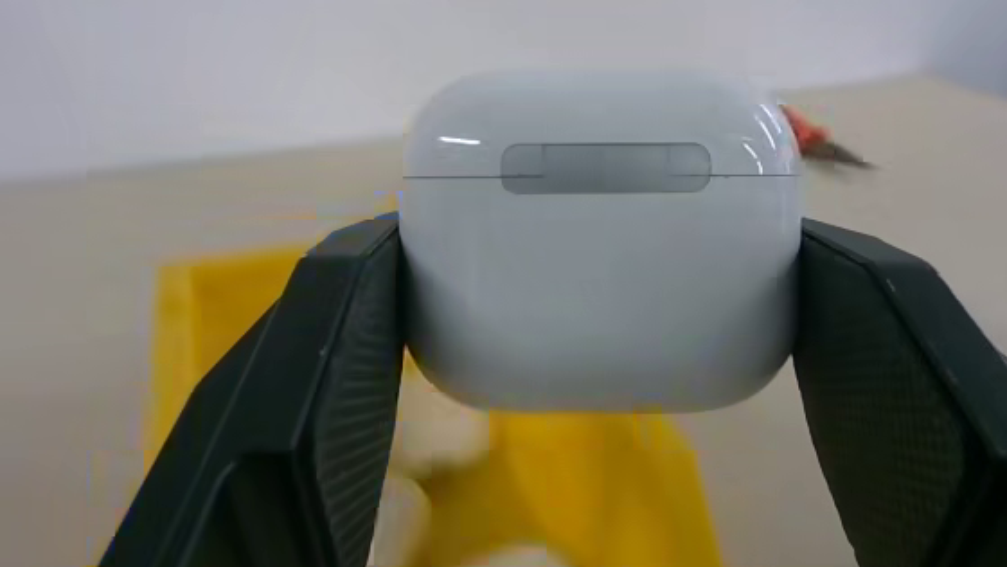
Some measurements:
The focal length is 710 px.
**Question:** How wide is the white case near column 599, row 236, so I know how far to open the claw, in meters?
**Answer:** 0.049 m or so.

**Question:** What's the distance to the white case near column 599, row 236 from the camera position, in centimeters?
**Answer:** About 8.7 cm.

